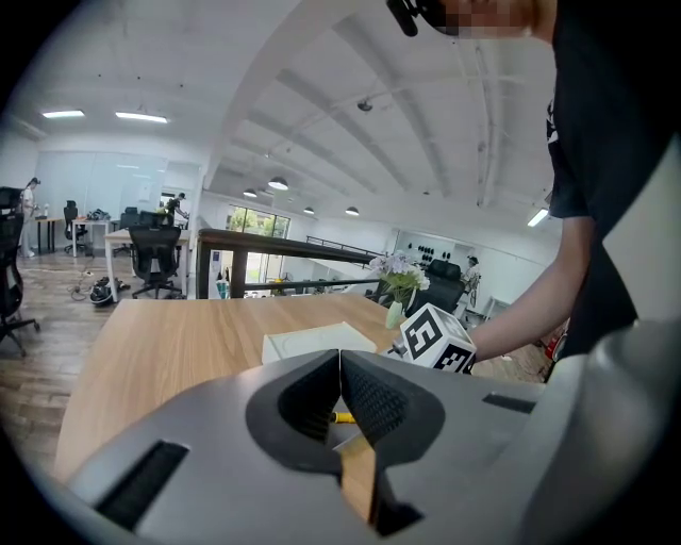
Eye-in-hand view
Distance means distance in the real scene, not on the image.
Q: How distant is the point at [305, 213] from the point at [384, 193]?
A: 331.6 cm
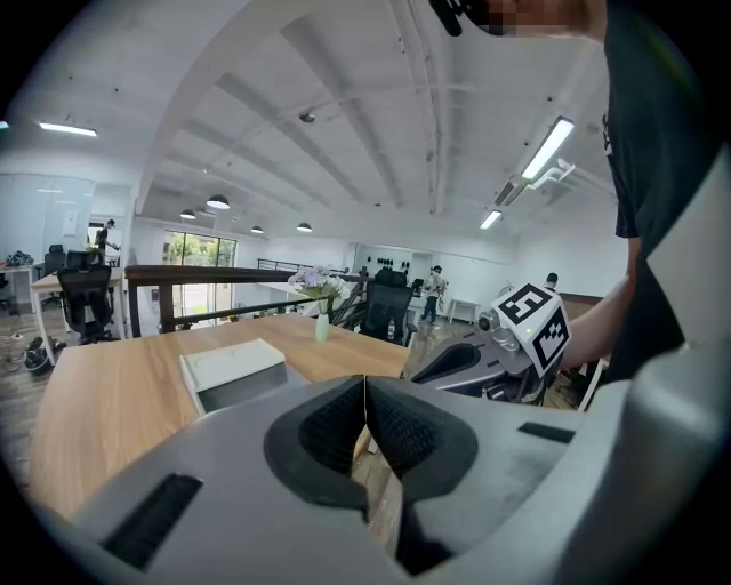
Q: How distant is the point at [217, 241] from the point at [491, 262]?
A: 917.8 cm
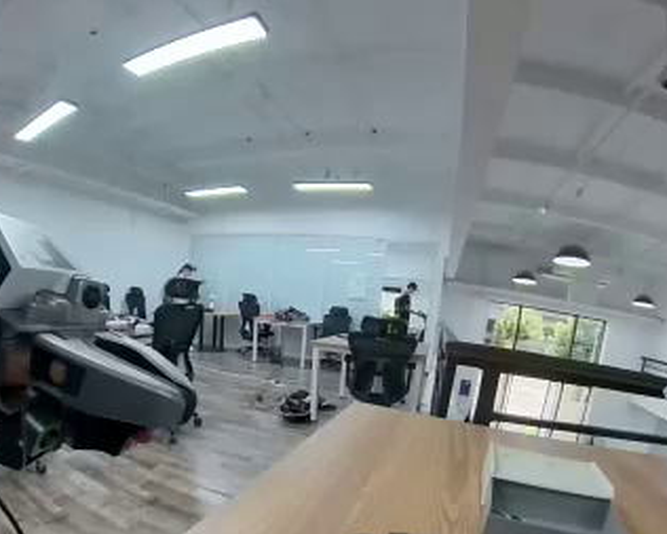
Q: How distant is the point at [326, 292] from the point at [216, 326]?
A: 213.9 cm
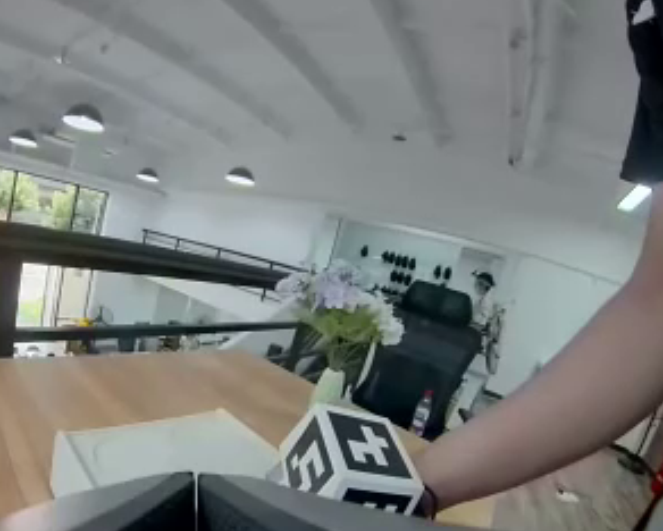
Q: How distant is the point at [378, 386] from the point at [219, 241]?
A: 518.6 cm
